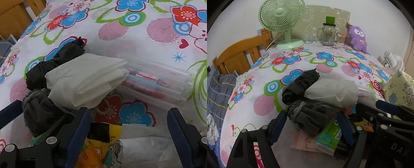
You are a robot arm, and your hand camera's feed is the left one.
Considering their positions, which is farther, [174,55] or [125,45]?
[125,45]

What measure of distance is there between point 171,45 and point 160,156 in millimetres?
150

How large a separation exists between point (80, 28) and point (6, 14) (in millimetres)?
751

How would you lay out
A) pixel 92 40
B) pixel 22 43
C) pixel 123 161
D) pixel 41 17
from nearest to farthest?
1. pixel 123 161
2. pixel 92 40
3. pixel 22 43
4. pixel 41 17

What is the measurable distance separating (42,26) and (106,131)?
34.2cm

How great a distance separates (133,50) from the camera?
0.20 meters

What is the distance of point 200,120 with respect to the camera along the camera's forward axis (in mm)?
124

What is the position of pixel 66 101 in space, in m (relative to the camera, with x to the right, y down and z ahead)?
(-0.032, 0.015, 0.126)

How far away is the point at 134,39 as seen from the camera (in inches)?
8.49

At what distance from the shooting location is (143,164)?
0.10 meters

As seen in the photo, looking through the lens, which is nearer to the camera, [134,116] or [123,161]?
[123,161]

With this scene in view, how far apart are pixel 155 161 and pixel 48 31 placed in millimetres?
336

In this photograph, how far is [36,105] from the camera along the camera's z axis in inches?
6.00

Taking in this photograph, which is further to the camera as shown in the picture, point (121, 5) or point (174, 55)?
point (121, 5)

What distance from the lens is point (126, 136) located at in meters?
0.12

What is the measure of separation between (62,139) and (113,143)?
0.169 ft

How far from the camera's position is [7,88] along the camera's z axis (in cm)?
26.3

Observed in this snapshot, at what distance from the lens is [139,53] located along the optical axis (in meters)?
0.20

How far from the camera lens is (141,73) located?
15.7 centimetres

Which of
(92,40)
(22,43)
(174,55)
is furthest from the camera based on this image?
(22,43)

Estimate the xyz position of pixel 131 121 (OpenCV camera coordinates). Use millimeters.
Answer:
(27, 40, 152)

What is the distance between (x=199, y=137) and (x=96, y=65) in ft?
0.35

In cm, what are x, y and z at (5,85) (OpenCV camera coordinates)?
(-21.2, 0.7, 27.3)
